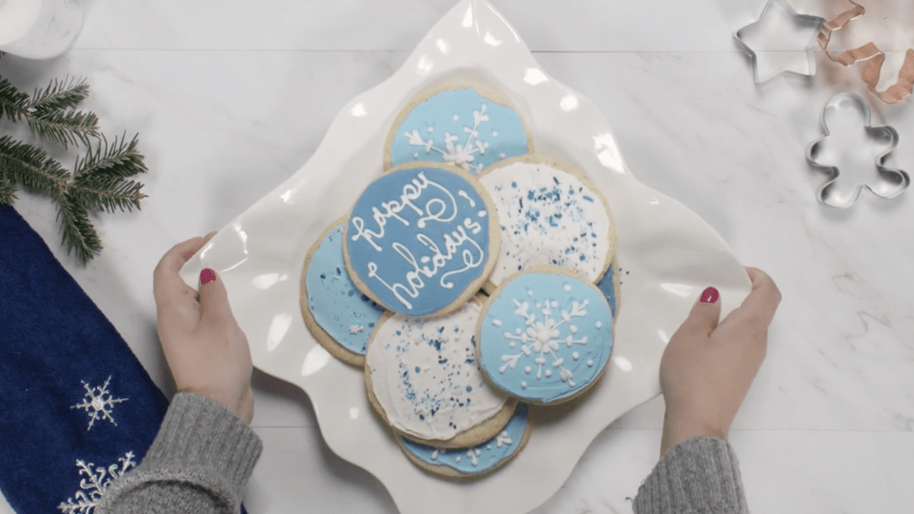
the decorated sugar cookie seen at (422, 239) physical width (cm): 10
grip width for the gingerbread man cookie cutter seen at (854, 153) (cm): 7
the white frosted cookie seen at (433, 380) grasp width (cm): 10
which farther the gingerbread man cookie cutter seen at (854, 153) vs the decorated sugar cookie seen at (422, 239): gingerbread man cookie cutter
